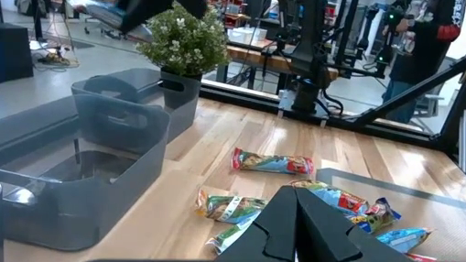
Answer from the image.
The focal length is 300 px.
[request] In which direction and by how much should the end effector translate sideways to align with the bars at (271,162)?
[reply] left by 1.2 cm
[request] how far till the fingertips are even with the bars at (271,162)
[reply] about 35.2 cm
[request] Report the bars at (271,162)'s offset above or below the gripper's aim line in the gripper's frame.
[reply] down by 12.8 cm
